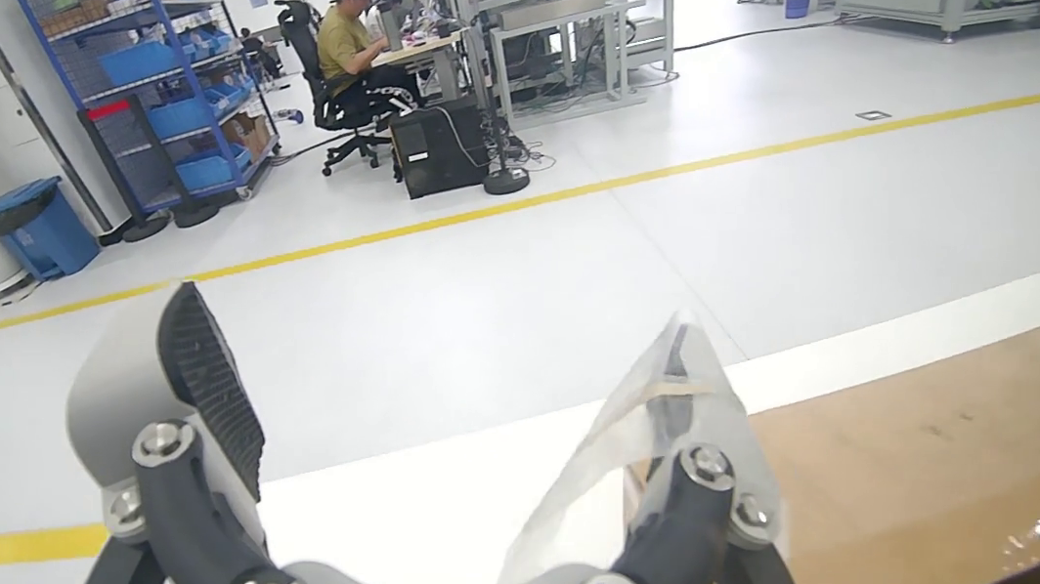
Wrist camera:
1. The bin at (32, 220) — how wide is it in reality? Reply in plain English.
The bin at (32, 220) is roughly 16.5 in across.
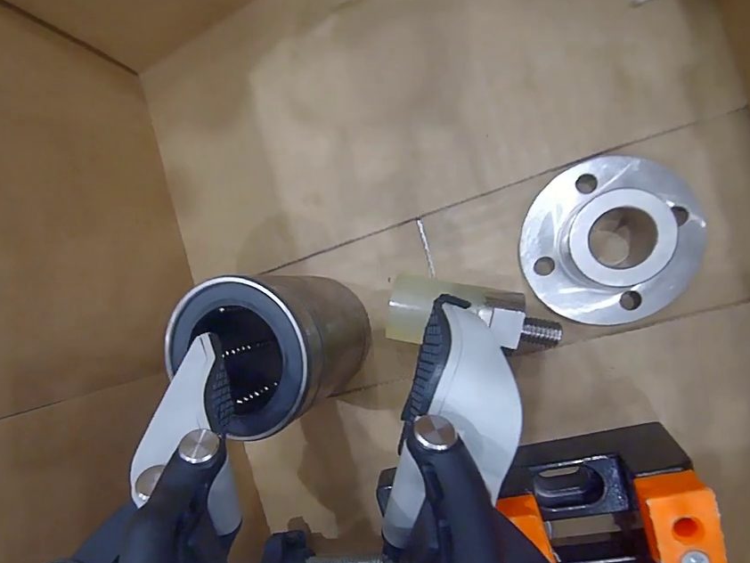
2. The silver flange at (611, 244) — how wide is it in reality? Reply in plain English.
The silver flange at (611, 244) is roughly 2.3 in across.
